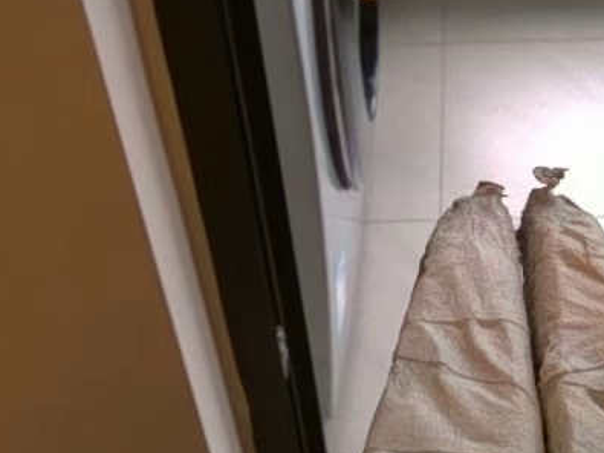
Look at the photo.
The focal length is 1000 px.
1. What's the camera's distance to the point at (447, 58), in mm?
Approx. 1989 millimeters
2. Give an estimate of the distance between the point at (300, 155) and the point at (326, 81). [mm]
Approx. 95 millimeters
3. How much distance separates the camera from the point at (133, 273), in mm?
Approx. 561 millimeters
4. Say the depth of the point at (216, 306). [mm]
Approx. 687 millimeters
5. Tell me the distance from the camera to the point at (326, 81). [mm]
Approx. 1026 millimeters
